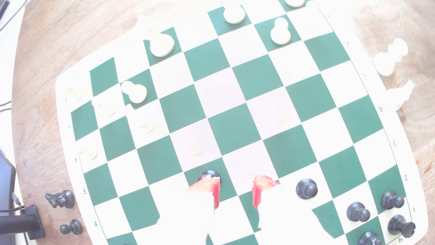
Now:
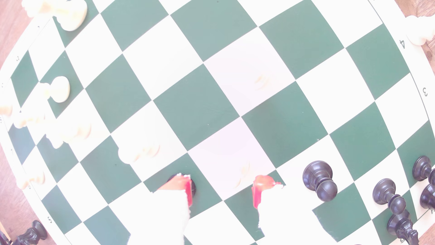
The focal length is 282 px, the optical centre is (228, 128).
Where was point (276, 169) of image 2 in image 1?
[278, 179]
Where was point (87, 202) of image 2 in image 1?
[130, 180]
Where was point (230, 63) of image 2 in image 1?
[262, 105]
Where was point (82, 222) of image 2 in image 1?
[118, 197]
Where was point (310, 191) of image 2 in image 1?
[301, 199]
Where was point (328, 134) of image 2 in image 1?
[317, 161]
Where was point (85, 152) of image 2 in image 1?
[144, 142]
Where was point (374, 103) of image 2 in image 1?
[352, 146]
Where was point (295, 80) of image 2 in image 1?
[301, 123]
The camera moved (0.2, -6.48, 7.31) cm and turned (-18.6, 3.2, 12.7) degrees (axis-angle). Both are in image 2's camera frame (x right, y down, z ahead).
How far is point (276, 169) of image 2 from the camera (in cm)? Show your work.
In image 1: (278, 179)
Lens distortion: small
Without the rotation = (278, 179) rotated by (18.6, -3.2, -12.7) degrees = (262, 77)
Shift in y = 77 − 169 = -92 px
Pixels from centre = 77 − 128 = -51 px
Depth = (focal length × move down − pixels from centre × move ahead) ÷ shift = (282 × (-6.48) − (-51) × 7.31) ÷ (-92) = (-1827.36 − (-372.81)) ÷ (-92) = -1454.55 ÷ (-92) = 15.8 cm
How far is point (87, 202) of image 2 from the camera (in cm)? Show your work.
In image 1: (130, 180)
Lens distortion: too large to triangulate
Depth ≈ 17.6 cm
